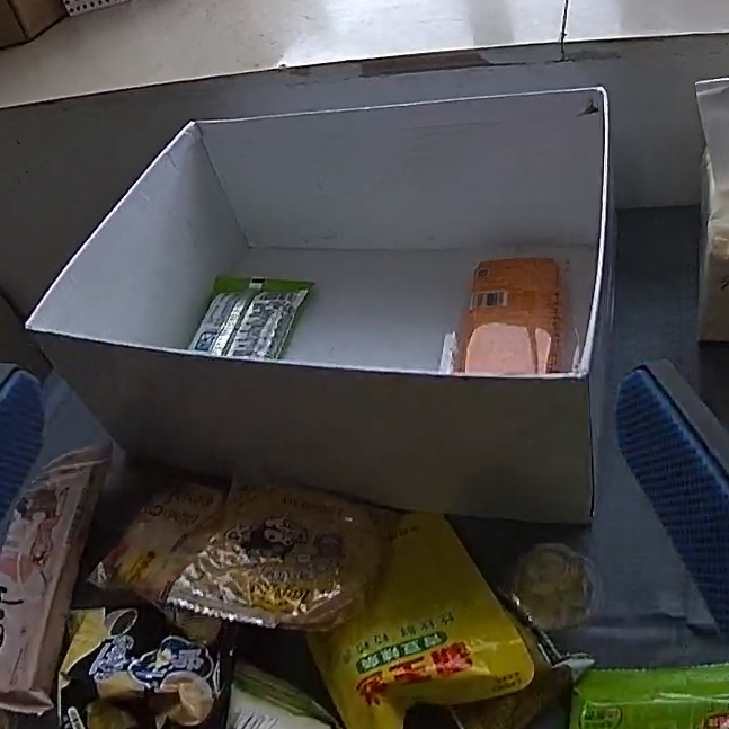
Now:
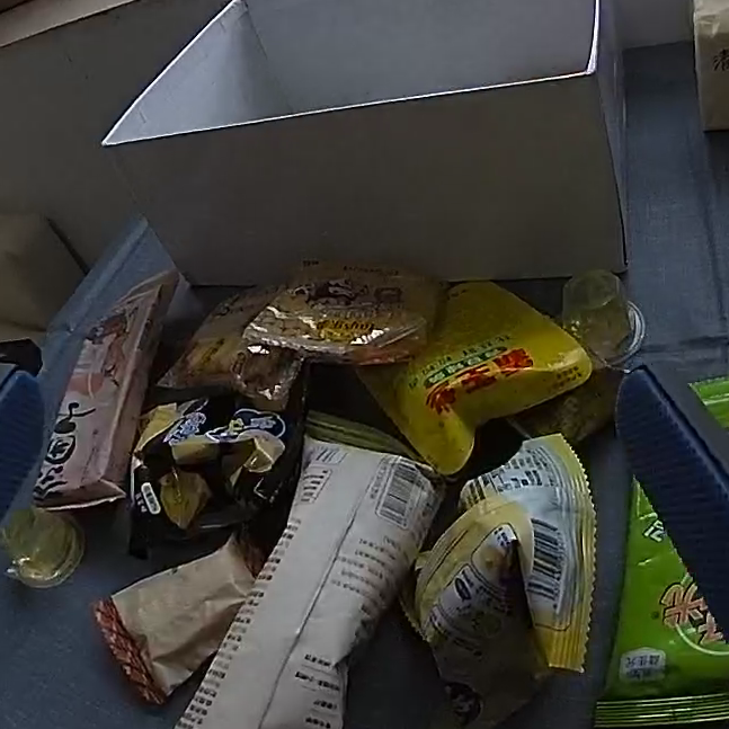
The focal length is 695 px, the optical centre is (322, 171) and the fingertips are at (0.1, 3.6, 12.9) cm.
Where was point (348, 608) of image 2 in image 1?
out of view
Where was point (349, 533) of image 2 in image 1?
out of view
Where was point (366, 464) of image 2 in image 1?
out of view
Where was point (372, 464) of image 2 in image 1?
out of view
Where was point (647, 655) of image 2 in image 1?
out of view
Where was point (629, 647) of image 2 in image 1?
out of view
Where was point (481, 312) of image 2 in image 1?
[427, 574]
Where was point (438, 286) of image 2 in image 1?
[385, 528]
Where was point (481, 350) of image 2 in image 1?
[420, 633]
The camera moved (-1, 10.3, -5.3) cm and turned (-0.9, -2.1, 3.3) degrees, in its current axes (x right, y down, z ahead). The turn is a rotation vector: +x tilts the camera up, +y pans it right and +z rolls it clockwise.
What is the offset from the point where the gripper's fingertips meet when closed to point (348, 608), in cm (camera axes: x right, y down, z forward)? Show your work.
Match in image 1: out of view, so can't triangulate
Depth by eye ~ 19.9 cm
Right of the camera ~ 0.9 cm
Down from the camera ~ 14.6 cm
From the fingertips = (right, down, depth) - fingertips = (0.9, 14.6, 19.9) - (0.1, 3.6, 12.9) = (0.8, 11.0, 7.0) cm
Between the fingers? no
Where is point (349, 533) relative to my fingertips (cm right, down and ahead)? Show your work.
Match in image 1: out of view, so can't triangulate
Depth by eye ~ 22.6 cm
Right of the camera ~ 1.0 cm
Down from the camera ~ 13.0 cm
From the fingertips = (right, down, depth) - fingertips = (1.0, 13.0, 22.6) - (0.1, 3.6, 12.9) = (0.9, 9.4, 9.7) cm
Between the fingers? no
